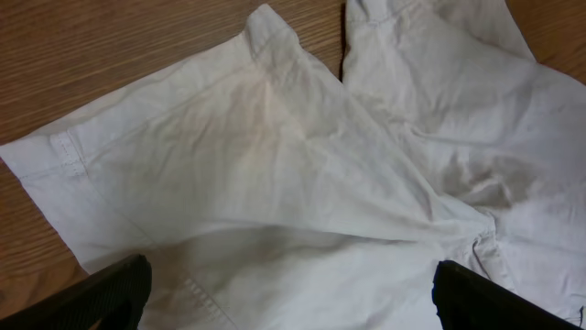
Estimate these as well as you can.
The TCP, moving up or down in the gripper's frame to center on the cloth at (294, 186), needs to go 3 inches down.
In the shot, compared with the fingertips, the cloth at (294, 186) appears higher.
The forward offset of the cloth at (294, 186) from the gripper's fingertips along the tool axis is 7 inches.
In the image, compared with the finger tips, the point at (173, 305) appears lower.
